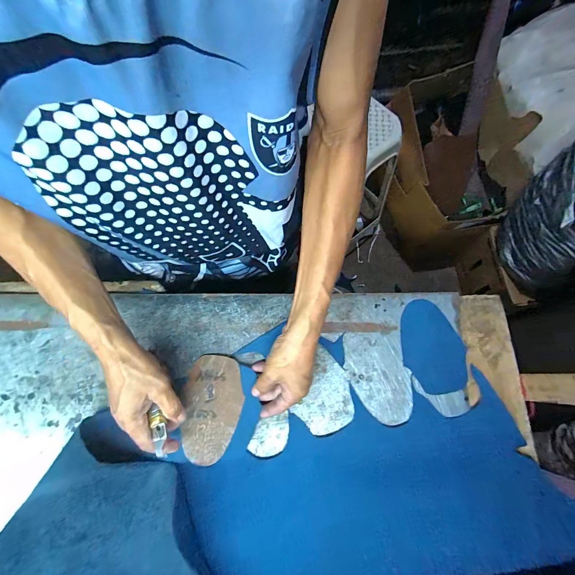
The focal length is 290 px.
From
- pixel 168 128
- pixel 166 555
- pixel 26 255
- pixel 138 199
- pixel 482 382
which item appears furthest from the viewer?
pixel 482 382

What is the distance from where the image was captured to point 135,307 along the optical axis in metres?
0.441

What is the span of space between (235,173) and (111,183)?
0.351ft

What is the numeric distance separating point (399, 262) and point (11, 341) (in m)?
1.471

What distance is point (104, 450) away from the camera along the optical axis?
1.200 feet

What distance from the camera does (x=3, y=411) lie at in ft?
1.337

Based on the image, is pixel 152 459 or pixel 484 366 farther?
pixel 484 366

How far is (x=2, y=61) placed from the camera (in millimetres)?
153

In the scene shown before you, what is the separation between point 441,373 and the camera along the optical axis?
0.436m

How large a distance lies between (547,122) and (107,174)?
1.569 meters

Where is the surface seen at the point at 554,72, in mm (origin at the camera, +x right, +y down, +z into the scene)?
(1051, -847, 1162)

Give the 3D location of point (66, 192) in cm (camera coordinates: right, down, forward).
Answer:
(-17.2, -7.4, 23.0)

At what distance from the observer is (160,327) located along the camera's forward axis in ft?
1.460

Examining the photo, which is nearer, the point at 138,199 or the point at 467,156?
the point at 138,199

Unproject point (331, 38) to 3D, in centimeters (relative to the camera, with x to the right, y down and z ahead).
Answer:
(3.3, -18.6, 22.0)

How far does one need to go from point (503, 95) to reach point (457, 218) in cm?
51.9

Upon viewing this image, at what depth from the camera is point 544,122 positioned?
45.38 inches

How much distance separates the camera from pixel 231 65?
0.185m

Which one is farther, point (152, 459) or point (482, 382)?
point (482, 382)

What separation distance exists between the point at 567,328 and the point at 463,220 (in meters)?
0.593

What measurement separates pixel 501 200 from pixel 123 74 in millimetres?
1566

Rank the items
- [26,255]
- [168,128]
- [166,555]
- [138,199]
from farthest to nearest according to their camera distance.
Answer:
[166,555] > [26,255] > [138,199] > [168,128]

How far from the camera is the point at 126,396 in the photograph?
1.066 ft
